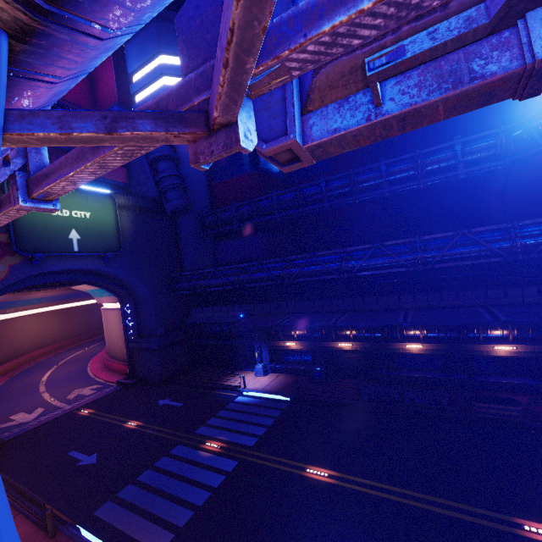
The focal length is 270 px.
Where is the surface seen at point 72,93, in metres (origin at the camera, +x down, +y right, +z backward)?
(-21.79, -24.39, -33.28)

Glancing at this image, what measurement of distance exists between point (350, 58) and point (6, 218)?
413 cm

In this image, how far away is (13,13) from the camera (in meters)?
1.10

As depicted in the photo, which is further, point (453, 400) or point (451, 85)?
point (453, 400)

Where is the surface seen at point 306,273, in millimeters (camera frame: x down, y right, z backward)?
(241, 2859, -22047)

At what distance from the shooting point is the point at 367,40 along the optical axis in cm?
131

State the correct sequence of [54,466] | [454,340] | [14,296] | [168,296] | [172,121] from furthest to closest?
[14,296], [168,296], [454,340], [54,466], [172,121]

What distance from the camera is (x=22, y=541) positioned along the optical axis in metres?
11.1

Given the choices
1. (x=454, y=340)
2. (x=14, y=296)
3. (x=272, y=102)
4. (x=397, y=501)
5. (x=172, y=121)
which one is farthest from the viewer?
(x=14, y=296)

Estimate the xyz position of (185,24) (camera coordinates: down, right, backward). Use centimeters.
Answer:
(-150, -52, -165)

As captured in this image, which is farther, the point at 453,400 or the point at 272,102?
the point at 453,400

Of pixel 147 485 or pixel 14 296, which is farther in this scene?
pixel 14 296

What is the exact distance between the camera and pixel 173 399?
917 inches

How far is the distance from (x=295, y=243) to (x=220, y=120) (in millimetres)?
34431

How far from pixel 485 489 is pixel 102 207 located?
3036cm

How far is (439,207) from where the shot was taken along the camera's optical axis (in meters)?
37.1

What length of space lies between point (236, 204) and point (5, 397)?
32.5 meters

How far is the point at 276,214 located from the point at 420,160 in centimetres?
1271

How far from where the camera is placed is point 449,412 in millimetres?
16062

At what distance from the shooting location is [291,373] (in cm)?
2486

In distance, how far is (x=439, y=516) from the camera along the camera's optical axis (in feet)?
33.1

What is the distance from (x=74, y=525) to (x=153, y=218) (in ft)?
78.4

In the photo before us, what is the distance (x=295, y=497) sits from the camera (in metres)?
11.7
